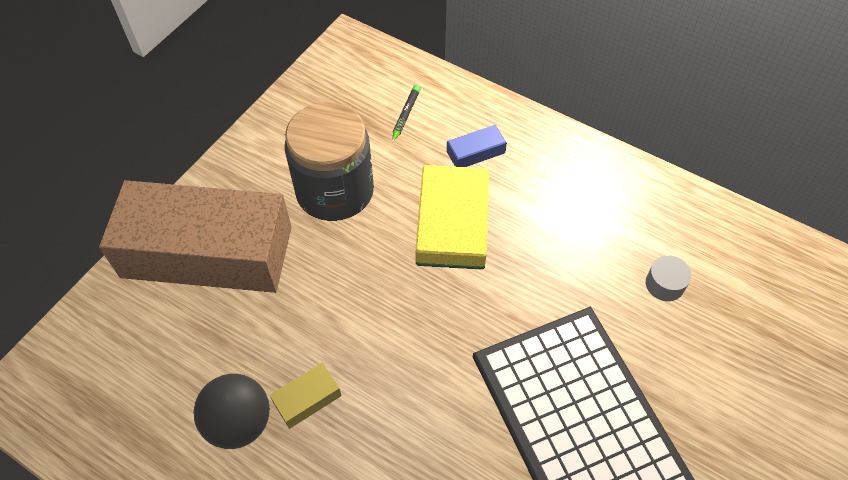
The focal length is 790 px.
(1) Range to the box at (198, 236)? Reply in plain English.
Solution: The distance between the camera and the box at (198, 236) comes out to 77.1 cm.
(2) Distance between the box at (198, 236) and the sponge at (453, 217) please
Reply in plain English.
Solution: The estimated distance from the sponge at (453, 217) to the box at (198, 236) is 25.8 cm.
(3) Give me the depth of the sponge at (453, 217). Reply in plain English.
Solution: Seen from the camera, the sponge at (453, 217) lies at a depth of 82.2 cm.
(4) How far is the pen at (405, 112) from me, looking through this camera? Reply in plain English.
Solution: The estimated depth of the pen at (405, 112) from the camera is 92.5 cm.
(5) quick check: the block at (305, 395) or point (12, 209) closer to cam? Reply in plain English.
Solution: Out of the block at (305, 395) and point (12, 209), closest to the camera is the block at (305, 395).
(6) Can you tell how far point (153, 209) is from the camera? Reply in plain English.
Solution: The picture puts point (153, 209) at a depth of 78.8 cm.
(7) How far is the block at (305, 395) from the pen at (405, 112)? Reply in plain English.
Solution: Taking depth into account, the block at (305, 395) and the pen at (405, 112) are 36.4 cm apart.
